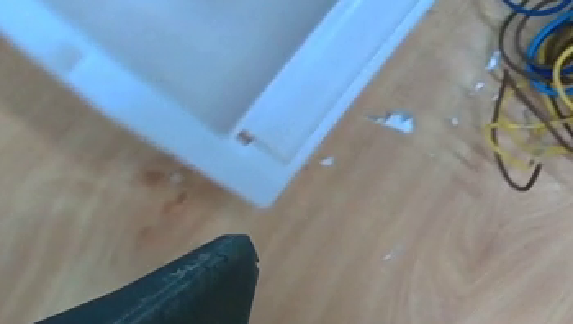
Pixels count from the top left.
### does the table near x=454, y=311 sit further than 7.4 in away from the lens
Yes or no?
yes

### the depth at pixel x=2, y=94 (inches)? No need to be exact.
10

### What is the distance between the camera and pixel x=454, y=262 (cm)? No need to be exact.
25

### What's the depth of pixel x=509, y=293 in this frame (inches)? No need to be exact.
10

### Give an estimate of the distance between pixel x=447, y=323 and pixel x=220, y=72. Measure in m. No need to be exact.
0.12

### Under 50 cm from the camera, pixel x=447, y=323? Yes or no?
yes

